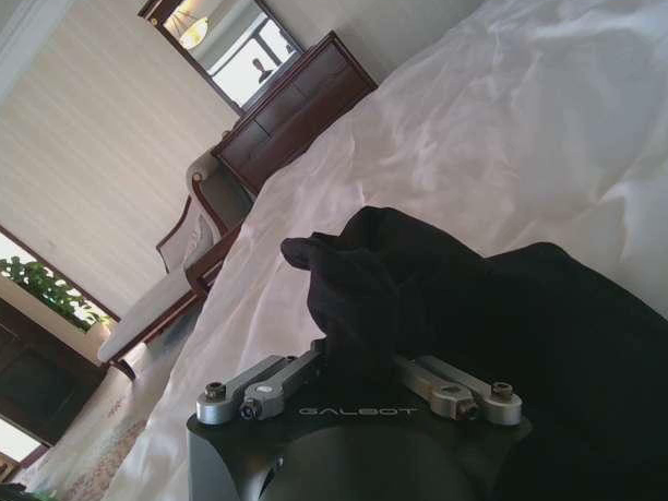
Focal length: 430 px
| the spot at pixel (16, 277) observed depth | 457 cm |
| the spot at pixel (370, 189) observed depth | 69 cm |
| the spot at pixel (85, 295) observed depth | 392 cm |
| the spot at pixel (509, 156) observed depth | 46 cm |
| the spot at pixel (155, 186) observed depth | 352 cm |
